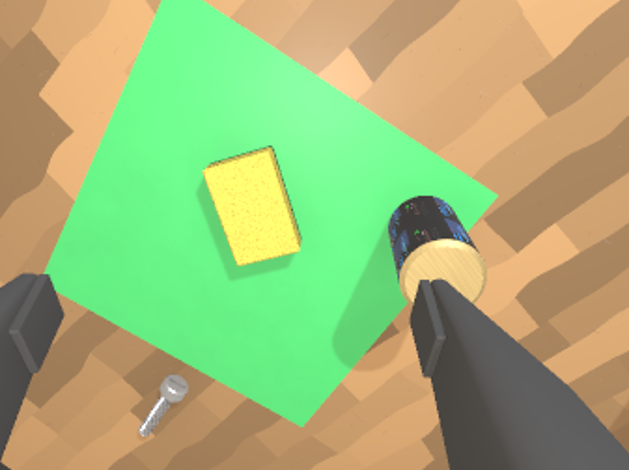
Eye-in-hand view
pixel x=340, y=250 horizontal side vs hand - Right
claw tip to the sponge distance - 363mm
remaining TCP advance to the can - 207mm
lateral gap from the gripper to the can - 122mm right
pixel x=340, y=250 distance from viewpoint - 518mm
